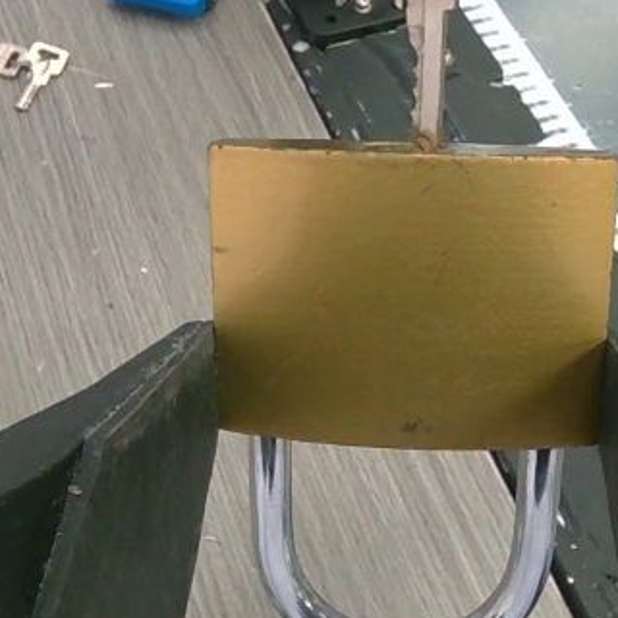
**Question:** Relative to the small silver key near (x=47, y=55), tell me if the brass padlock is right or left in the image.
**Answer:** right

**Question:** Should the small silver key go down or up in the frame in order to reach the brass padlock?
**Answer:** down

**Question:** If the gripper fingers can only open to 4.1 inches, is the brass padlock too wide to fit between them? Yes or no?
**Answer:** no

